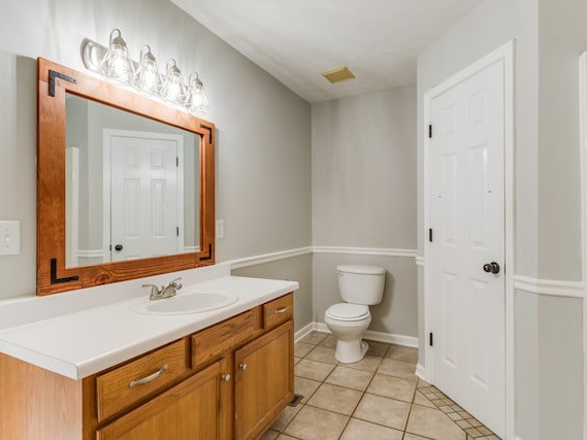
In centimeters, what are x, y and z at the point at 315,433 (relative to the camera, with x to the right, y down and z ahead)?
(12, 118, 181)

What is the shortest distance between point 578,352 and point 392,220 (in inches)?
70.5

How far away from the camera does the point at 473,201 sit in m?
1.94

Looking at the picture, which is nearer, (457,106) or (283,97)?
(457,106)

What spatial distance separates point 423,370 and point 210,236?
5.96ft

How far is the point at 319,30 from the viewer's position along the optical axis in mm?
2138

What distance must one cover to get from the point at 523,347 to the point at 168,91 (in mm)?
2229

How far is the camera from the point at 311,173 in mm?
3472

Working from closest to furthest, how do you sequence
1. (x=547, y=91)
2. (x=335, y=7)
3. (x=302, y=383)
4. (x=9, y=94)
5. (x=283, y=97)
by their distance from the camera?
(x=9, y=94) → (x=547, y=91) → (x=335, y=7) → (x=302, y=383) → (x=283, y=97)

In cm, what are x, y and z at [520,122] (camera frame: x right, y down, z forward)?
(113, -49, 161)

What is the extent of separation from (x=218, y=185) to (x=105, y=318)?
44.4 inches

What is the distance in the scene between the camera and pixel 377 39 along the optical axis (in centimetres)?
225

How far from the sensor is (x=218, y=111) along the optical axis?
7.17 ft

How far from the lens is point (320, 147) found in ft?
11.3

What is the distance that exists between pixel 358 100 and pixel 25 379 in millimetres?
3146

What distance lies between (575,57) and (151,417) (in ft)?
7.36

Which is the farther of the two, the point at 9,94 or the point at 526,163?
the point at 526,163

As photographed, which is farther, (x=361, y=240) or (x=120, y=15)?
(x=361, y=240)

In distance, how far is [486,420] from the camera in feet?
5.98

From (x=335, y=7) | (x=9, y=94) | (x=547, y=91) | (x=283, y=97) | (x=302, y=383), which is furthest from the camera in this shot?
(x=283, y=97)

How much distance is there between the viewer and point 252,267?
8.19 feet

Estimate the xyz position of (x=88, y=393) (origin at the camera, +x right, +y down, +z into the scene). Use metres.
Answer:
(-0.56, 0.47, 0.91)

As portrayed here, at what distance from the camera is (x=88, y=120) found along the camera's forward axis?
143cm
